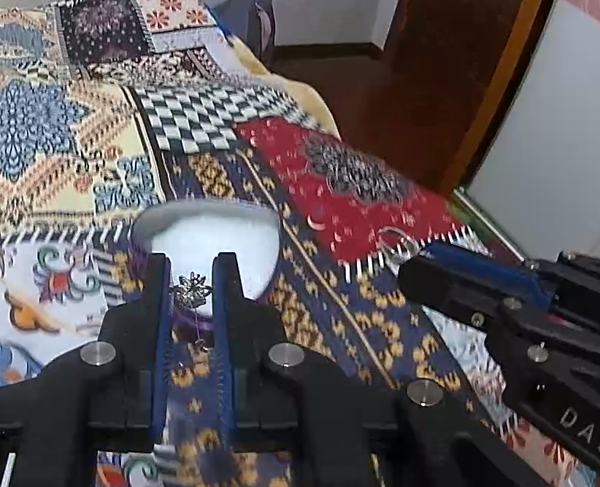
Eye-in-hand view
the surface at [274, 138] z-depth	41.9 cm
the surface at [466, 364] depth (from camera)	28.4 cm
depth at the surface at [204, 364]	25.3 cm
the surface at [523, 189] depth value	119.1 cm
